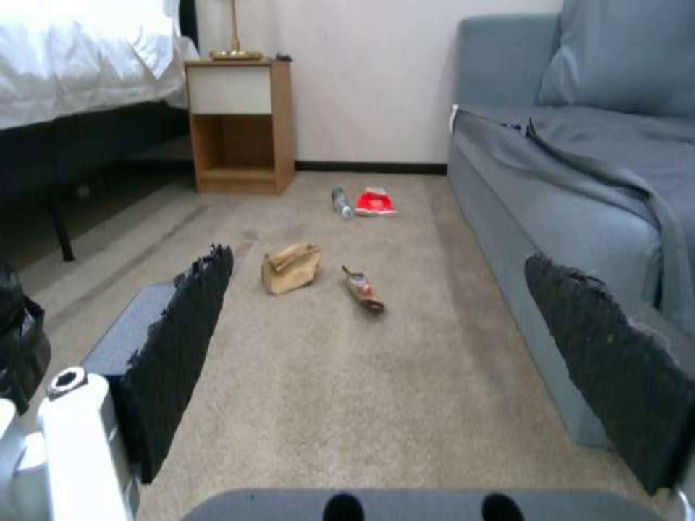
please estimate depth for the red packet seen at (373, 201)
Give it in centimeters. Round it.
Depth: 141cm.
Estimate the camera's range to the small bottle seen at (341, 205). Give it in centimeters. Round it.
Roughly 139cm from the viewpoint.
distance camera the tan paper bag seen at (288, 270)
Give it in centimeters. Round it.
Roughly 96cm.
